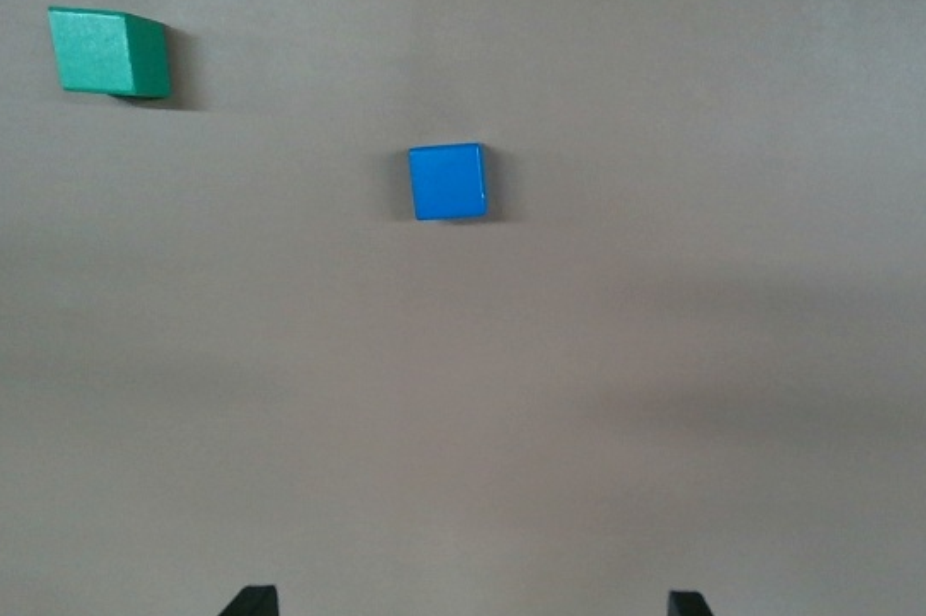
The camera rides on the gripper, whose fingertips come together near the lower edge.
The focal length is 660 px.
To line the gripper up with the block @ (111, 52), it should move 253 millimeters to the left and 231 millimeters up.
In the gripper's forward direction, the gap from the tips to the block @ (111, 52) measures 291 millimeters.
